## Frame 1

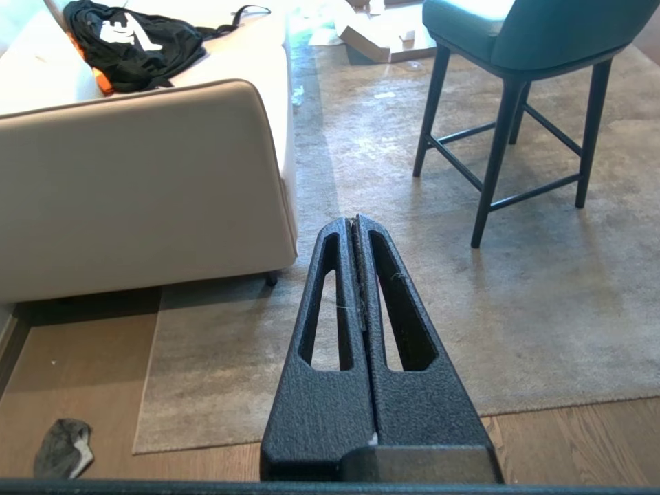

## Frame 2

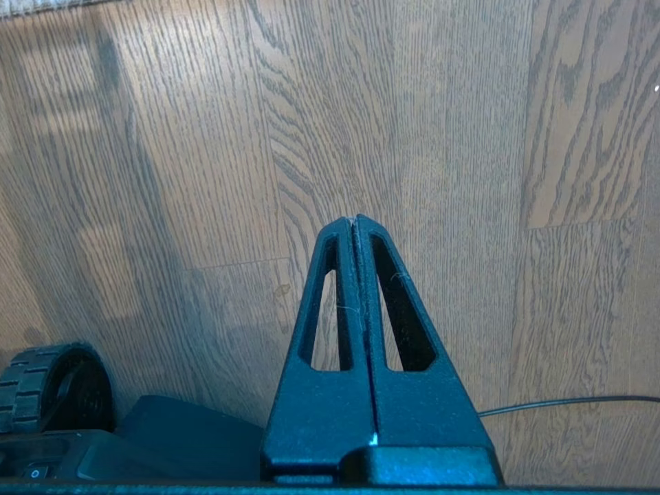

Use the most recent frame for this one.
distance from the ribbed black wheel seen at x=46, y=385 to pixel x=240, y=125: 33 cm
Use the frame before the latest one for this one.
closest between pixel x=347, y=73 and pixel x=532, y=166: pixel x=532, y=166
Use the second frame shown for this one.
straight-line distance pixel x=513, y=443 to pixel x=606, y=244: 30 cm
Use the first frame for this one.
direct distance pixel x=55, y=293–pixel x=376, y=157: 114 cm
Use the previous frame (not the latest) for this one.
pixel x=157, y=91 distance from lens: 80 cm
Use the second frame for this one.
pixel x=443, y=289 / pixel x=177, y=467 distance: 33 cm
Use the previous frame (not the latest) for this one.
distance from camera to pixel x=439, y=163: 161 cm
